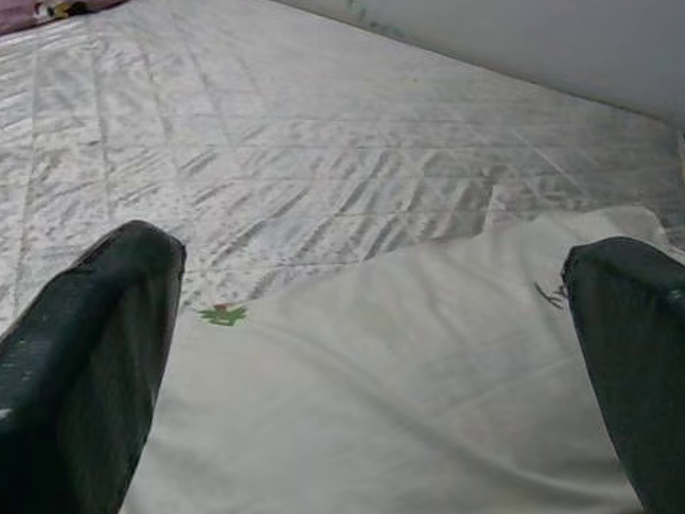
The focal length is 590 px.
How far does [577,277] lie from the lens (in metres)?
0.10

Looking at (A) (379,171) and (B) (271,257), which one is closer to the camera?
(B) (271,257)

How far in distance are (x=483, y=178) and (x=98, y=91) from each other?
65.9cm

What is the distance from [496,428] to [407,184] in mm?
571

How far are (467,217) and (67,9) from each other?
3.168ft

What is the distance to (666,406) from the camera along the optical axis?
77 millimetres

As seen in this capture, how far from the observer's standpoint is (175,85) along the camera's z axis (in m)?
1.04

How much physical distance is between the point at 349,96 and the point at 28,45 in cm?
61.3

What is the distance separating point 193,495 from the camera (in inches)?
14.20

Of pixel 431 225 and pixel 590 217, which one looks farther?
pixel 431 225

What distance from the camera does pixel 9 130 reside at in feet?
2.75

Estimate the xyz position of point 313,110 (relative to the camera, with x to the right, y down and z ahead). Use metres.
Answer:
(-0.052, -0.265, 1.052)

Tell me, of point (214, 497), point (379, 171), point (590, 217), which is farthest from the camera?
point (379, 171)

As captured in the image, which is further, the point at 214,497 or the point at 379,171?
the point at 379,171

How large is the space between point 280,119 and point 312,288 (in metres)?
0.57

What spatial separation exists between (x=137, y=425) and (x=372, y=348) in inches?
13.49

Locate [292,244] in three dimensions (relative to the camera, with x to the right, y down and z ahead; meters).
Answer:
(-0.064, -0.016, 0.740)

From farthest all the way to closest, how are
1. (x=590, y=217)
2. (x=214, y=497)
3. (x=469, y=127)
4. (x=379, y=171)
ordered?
(x=469, y=127), (x=379, y=171), (x=590, y=217), (x=214, y=497)

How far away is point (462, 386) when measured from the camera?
39.6 cm

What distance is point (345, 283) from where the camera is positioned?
0.50 m

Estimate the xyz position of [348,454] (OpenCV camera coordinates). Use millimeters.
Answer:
(3, 117, 359)

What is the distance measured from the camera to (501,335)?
0.43m

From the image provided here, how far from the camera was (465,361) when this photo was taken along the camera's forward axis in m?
0.41
